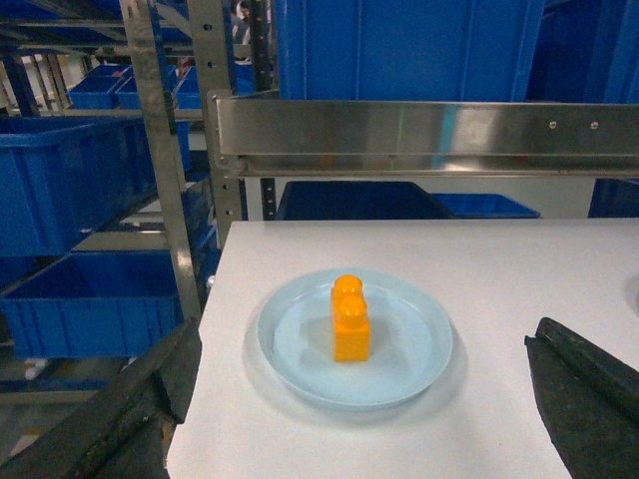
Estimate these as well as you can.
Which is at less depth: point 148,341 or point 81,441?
point 81,441
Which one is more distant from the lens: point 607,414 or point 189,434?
point 189,434
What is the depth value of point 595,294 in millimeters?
463
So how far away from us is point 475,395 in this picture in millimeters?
334
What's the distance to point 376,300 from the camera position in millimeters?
433
